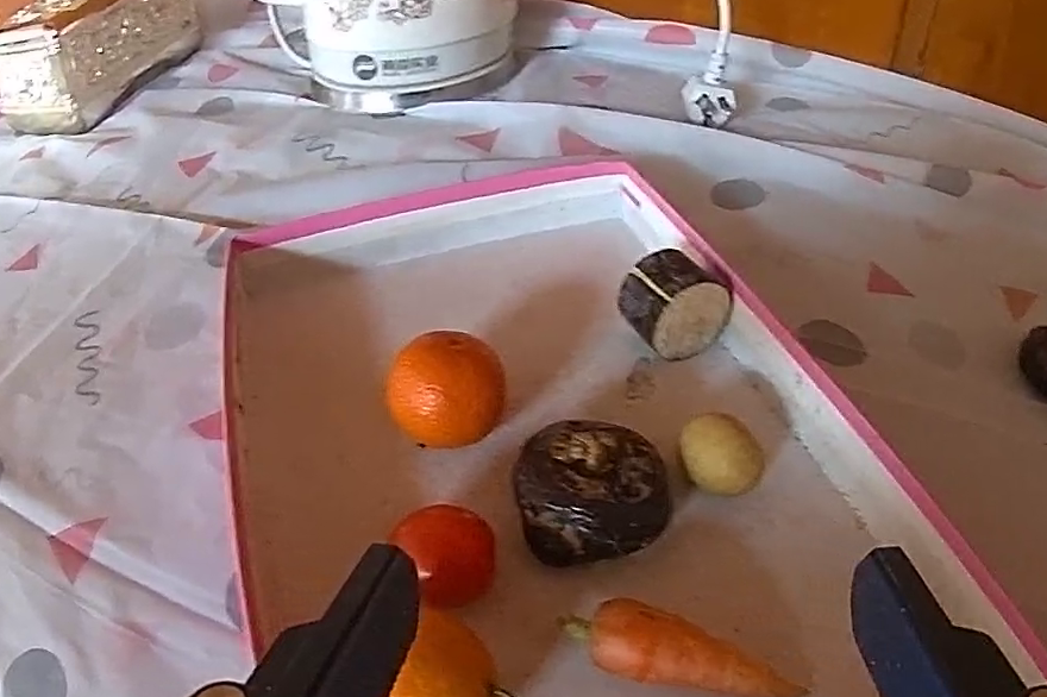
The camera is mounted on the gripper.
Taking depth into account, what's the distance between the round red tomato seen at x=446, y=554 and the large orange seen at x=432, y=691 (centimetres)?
4.6 centimetres
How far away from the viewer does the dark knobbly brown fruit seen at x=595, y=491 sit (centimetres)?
19.9 centimetres
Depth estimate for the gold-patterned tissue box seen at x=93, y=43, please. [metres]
0.397 metres
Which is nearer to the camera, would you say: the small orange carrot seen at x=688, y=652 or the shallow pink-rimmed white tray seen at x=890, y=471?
the small orange carrot
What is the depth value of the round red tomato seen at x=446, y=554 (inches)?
7.2 inches
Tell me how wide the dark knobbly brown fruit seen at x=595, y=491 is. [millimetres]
45 millimetres
